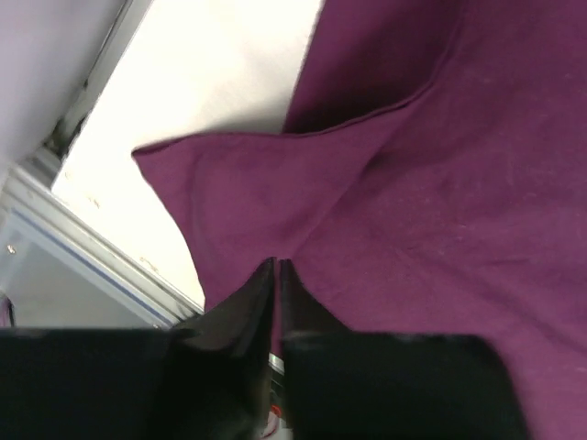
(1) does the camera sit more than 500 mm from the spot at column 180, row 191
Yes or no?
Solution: no
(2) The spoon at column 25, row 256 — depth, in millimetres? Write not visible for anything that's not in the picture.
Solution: not visible
